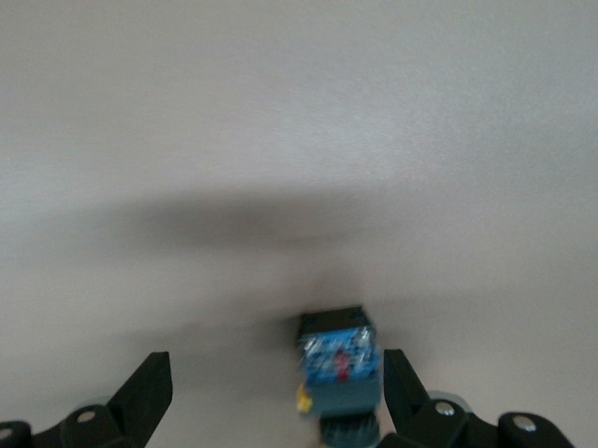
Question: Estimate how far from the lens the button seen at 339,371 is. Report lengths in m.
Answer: It's roughly 0.153 meters from the lens.

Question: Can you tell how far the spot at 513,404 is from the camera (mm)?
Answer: 192 millimeters.

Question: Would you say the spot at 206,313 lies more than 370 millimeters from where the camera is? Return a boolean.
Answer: false

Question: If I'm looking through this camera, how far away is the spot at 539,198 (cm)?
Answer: I'd say 17.7 centimeters.

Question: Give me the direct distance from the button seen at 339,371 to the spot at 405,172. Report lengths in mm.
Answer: Best guess: 97 millimeters.

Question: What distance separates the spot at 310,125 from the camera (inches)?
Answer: Close to 6.7 inches.

